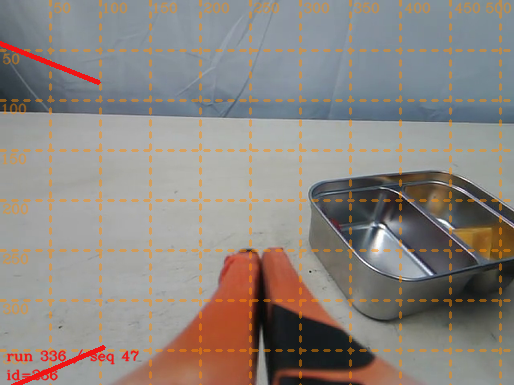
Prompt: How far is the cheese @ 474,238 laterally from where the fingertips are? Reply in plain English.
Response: 8.7 inches right, approximately.

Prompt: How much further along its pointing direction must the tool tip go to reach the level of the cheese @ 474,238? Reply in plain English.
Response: That'd be 10.2 inches.

